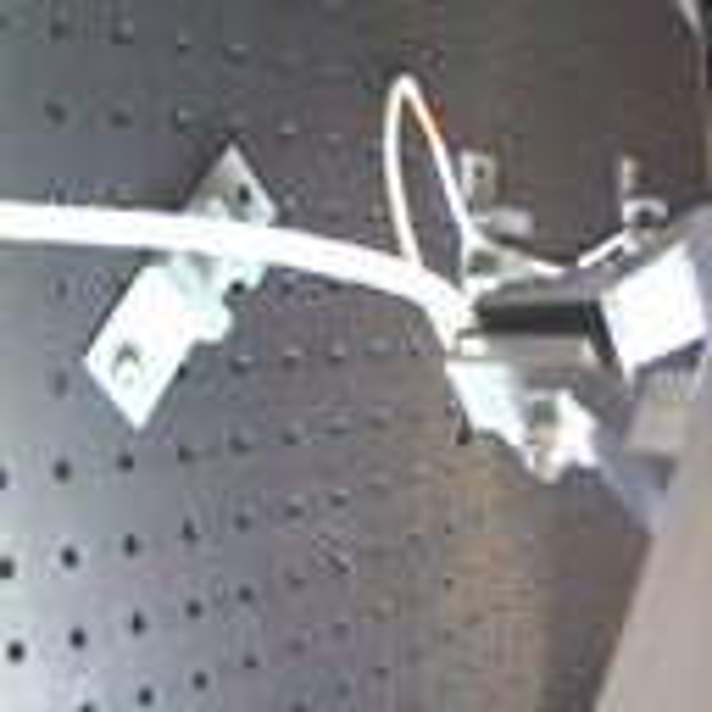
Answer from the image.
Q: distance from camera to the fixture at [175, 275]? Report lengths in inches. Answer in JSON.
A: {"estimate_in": 7.6}
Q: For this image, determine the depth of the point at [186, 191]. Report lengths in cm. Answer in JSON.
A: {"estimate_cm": 22.3}
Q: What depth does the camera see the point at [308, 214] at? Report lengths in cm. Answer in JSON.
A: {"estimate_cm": 25.7}
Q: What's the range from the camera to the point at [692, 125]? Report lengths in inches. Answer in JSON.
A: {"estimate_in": 21.9}
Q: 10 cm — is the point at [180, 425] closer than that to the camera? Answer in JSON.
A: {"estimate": false}
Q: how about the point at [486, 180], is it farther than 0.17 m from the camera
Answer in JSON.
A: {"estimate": true}
